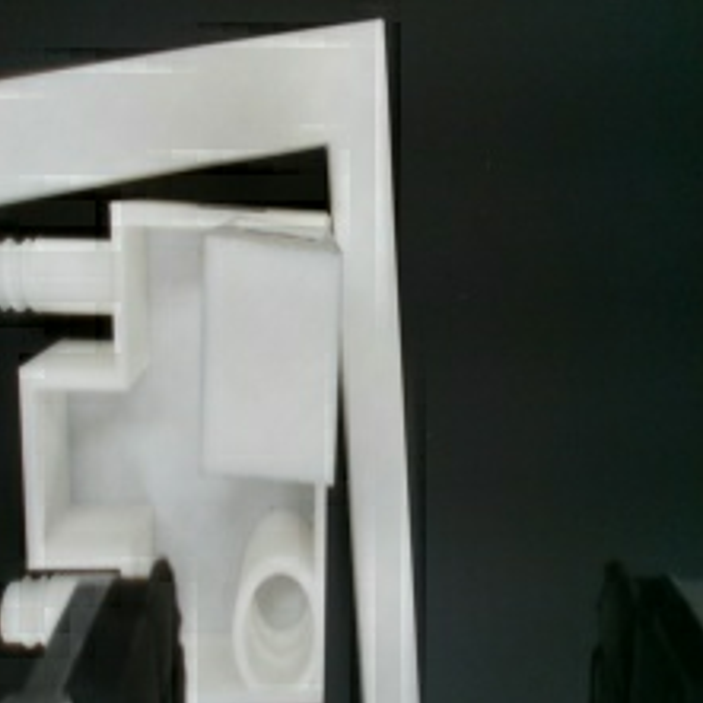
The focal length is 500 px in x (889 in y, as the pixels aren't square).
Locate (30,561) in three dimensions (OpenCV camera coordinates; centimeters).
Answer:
(-11.0, 4.1, 17.4)

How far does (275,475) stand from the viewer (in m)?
0.12

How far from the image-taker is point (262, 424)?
113 mm

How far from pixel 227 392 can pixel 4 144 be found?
0.10 metres

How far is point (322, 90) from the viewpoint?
0.17m

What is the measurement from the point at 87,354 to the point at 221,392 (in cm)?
9.3

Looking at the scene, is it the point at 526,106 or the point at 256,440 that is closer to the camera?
the point at 256,440

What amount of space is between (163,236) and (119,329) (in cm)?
3.3

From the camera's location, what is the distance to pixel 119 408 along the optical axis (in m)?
0.20

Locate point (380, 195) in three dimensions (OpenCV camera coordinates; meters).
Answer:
(0.010, -0.030, 0.171)

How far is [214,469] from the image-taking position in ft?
0.37

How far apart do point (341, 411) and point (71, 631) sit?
117 millimetres

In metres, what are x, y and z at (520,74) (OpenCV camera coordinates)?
(0.067, -0.062, 0.199)

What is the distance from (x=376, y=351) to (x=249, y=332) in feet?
0.24

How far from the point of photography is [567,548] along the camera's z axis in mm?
222

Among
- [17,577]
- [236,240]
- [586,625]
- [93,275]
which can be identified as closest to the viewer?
[236,240]

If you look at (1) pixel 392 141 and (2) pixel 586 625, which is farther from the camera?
(2) pixel 586 625

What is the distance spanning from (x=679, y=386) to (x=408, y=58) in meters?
0.14

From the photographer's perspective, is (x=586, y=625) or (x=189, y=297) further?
(x=586, y=625)

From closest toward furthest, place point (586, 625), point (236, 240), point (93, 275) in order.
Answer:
point (236, 240) < point (93, 275) < point (586, 625)

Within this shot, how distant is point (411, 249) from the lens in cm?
20.1

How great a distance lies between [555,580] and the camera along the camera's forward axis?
223mm

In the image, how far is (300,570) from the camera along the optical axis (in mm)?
184
